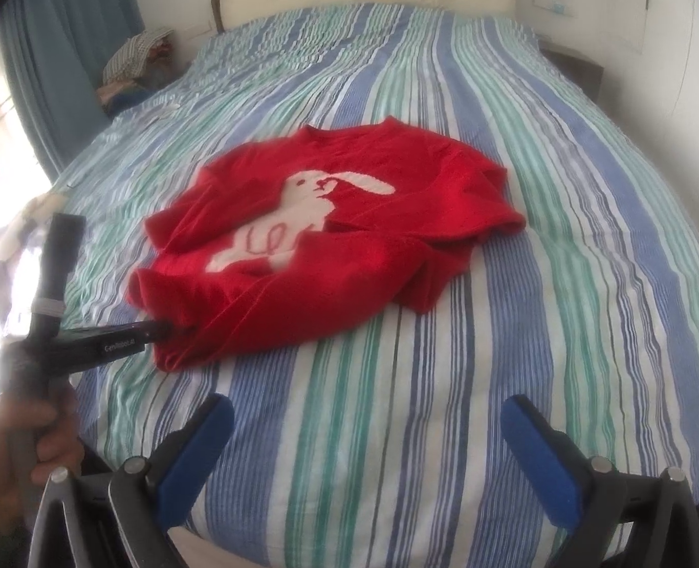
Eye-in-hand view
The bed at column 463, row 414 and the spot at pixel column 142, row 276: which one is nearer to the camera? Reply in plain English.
Of the bed at column 463, row 414 and the spot at pixel column 142, row 276, the lower depth value goes to the bed at column 463, row 414.

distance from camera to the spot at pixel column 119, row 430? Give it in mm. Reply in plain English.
The spot at pixel column 119, row 430 is at a depth of 216 mm.

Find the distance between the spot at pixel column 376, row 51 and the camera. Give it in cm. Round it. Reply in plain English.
In camera coordinates, the spot at pixel column 376, row 51 has a depth of 88 cm.

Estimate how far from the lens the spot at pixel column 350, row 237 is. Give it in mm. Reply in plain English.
Along the camera's viewing axis, the spot at pixel column 350, row 237 is 251 mm out.

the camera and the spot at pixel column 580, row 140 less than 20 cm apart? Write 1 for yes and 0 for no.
0

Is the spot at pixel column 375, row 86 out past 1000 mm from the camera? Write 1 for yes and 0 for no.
0

